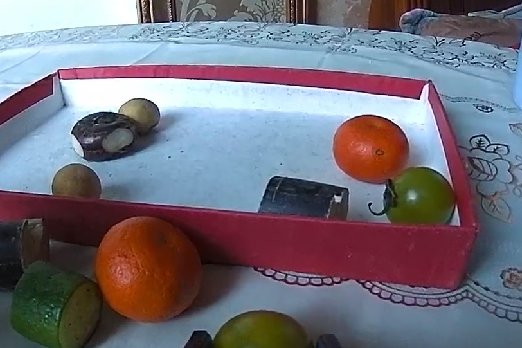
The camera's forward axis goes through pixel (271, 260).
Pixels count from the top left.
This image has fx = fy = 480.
- How is the tangerine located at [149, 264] positioned relative to the camera? Give its x, y, z in cm, where the axes are x forward, y left, z up.
= (17.5, 4.3, -1.4)
